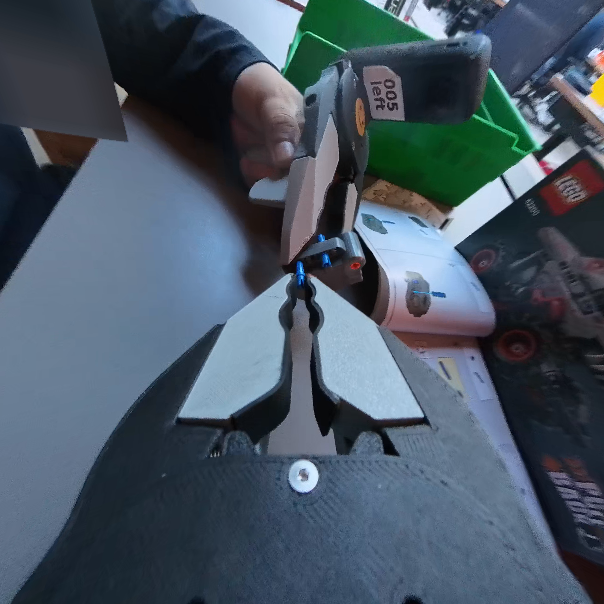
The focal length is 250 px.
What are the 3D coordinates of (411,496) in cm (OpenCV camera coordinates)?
(2.0, 3.6, 4.7)

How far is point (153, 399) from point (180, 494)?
2.9cm

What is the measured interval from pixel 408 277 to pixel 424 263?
0.038 metres

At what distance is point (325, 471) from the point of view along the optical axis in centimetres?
5.1

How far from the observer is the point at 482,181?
0.326m

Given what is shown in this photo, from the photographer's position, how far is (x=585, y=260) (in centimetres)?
18.2

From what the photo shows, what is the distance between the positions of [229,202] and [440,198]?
293mm

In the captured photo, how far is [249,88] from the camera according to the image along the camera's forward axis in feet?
0.643

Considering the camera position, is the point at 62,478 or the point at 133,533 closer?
the point at 133,533

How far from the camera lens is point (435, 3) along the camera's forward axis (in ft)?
10.715

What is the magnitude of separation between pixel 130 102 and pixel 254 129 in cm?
15.7

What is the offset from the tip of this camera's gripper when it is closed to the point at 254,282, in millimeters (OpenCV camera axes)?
(-39, -2, 58)

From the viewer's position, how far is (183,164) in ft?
0.806

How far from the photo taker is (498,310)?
0.235 meters

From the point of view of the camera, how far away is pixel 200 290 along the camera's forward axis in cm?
19.3

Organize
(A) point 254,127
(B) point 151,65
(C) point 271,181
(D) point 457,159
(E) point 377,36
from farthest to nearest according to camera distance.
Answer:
(E) point 377,36 → (D) point 457,159 → (B) point 151,65 → (A) point 254,127 → (C) point 271,181

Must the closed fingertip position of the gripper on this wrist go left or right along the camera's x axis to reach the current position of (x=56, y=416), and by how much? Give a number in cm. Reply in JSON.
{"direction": "left", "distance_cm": 13.1}

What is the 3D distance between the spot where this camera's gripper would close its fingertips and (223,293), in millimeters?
76

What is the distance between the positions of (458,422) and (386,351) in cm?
2.7

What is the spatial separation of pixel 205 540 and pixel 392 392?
52mm

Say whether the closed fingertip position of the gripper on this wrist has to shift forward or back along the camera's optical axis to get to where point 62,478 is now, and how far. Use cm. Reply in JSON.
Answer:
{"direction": "back", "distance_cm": 2.7}

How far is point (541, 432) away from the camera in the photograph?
0.657ft

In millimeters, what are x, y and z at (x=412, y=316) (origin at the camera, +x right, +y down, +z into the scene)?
(88, 11, 202)

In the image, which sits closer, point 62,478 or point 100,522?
point 100,522

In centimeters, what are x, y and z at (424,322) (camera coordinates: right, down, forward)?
(10.1, 1.7, 20.9)

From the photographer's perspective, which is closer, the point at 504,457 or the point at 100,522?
the point at 100,522

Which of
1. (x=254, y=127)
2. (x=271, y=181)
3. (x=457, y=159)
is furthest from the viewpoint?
(x=457, y=159)
